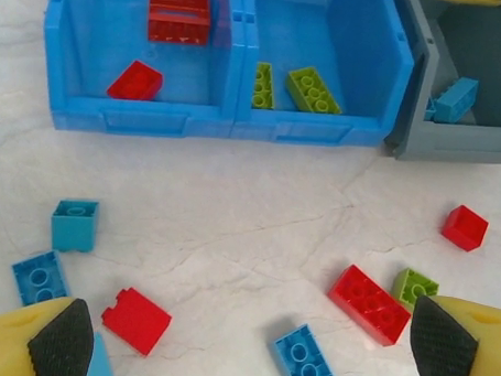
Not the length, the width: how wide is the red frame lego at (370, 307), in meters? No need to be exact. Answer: Approximately 0.04 meters.
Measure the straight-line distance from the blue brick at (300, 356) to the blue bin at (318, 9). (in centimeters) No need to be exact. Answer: ~41 centimeters
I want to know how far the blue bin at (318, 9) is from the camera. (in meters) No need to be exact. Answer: The blue bin at (318, 9) sits about 0.55 meters away.
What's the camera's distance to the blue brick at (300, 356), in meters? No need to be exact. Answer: Maybe 0.33 meters.
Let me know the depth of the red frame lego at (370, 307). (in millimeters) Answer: 359 millimeters.
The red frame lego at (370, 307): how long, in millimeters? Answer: 66 millimeters end to end.
